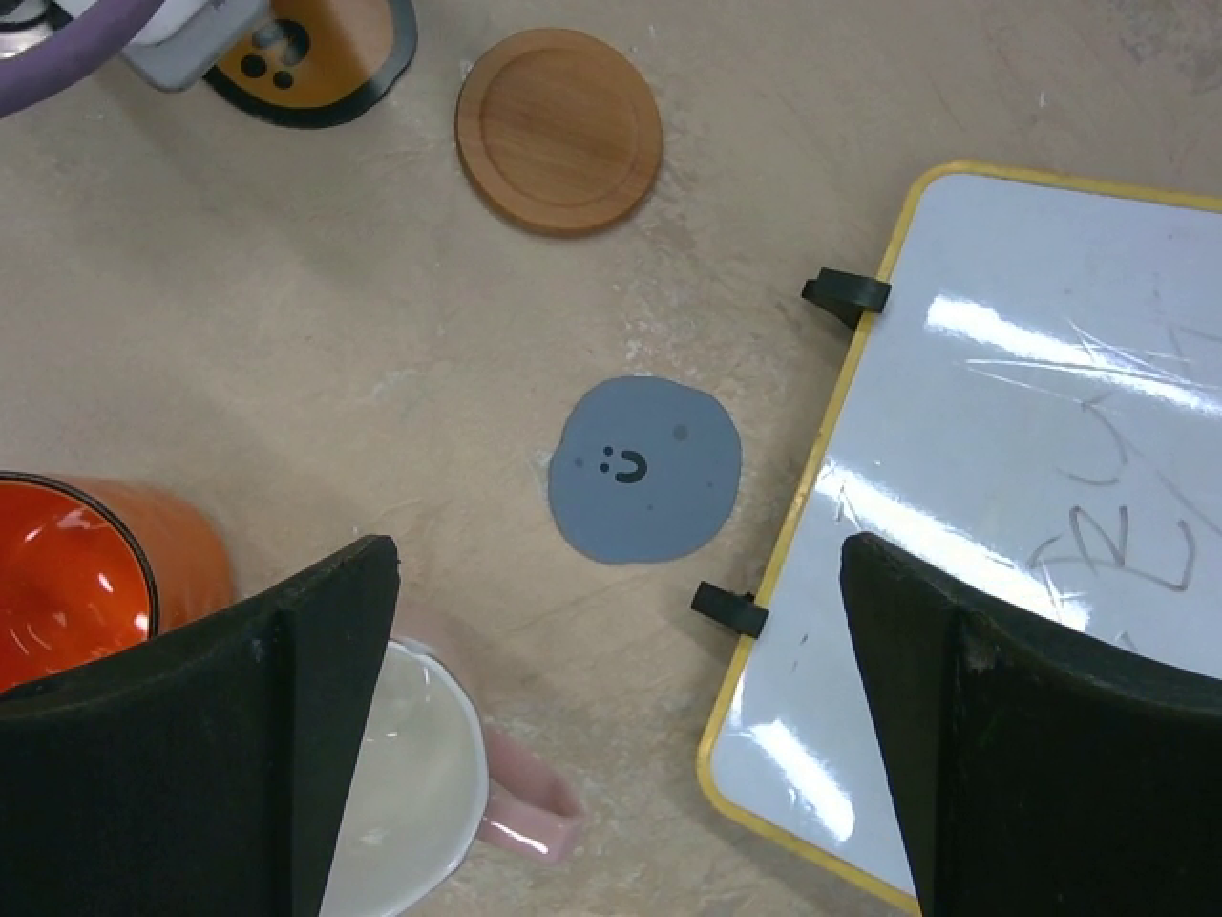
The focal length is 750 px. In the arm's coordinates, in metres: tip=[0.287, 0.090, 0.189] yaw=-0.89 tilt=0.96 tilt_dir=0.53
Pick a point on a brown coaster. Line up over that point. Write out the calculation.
Brown coaster: at (325, 58)
Going straight down, the gripper lands at: (535, 525)
Error right in the image ≈ -0.088 m
Error up in the image ≈ 0.195 m
Image right, in the arm's axes = (cos(yaw), sin(yaw)) = (cos(-0.89), sin(-0.89)) = (0.629, -0.777)
Image up, in the arm's axes = (-sin(yaw), cos(yaw)) = (0.777, 0.629)
Move = error right · image right + error up · image up = -0.088 · (0.629, -0.777) + 0.195 · (0.777, 0.629) = (0.096, 0.191) m
Goal = tip + move = (0.287, 0.090) + (0.096, 0.191) = (0.383, 0.281) m
Length of the move = √(0.096² + 0.191²) = 0.214 m
Lined up to begin with (within 0.02 m)? 0.214 ≥ 0.02, so no
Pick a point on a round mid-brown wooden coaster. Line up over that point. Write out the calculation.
Round mid-brown wooden coaster: at (558, 125)
Going straight down, the gripper lands at: (535, 525)
Error right in the image ≈ 0.009 m
Error up in the image ≈ 0.174 m
Image right, in the arm's axes = (cos(yaw), sin(yaw)) = (cos(-0.89), sin(-0.89)) = (0.629, -0.777)
Image up, in the arm's axes = (-sin(yaw), cos(yaw)) = (0.777, 0.629)
Move = error right · image right + error up · image up = 0.009 · (0.629, -0.777) + 0.174 · (0.777, 0.629) = (0.141, 0.102) m
Goal = tip + move = (0.287, 0.090) + (0.141, 0.102) = (0.428, 0.192) m
Length of the move = √(0.141² + 0.102²) = 0.174 m
Lined up to begin with (within 0.02 m)? 0.174 ≥ 0.02, so no
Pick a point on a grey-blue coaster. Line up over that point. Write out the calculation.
Grey-blue coaster: at (646, 463)
Going straight down, the gripper lands at: (535, 525)
Error right in the image ≈ 0.049 m
Error up in the image ≈ 0.027 m
Image right, in the arm's axes = (cos(yaw), sin(yaw)) = (cos(-0.89), sin(-0.89)) = (0.629, -0.777)
Image up, in the arm's axes = (-sin(yaw), cos(yaw)) = (0.777, 0.629)
Move = error right · image right + error up · image up = 0.049 · (0.629, -0.777) + 0.027 · (0.777, 0.629) = (0.052, -0.021) m
Goal = tip + move = (0.287, 0.090) + (0.052, -0.021) = (0.339, 0.069) m
Length of the move = √(0.052² + (-0.021)²) = 0.056 m
Lined up to begin with (within 0.02 m)? 0.056 ≥ 0.02, so no
